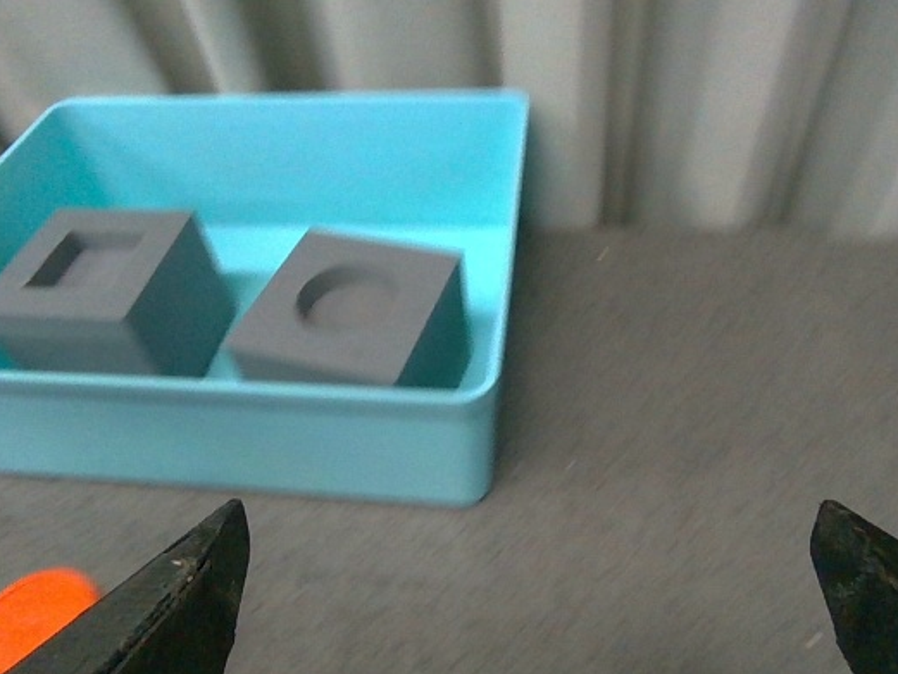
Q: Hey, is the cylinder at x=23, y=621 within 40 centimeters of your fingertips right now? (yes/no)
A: Yes.
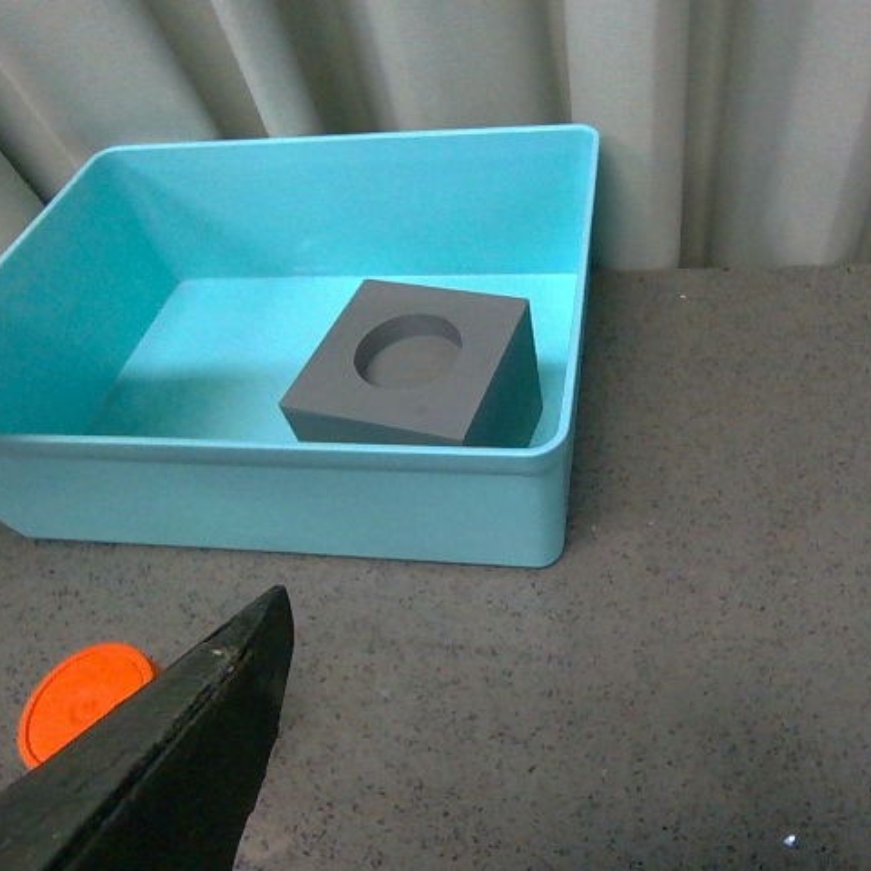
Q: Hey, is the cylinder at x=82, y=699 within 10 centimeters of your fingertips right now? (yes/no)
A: No.
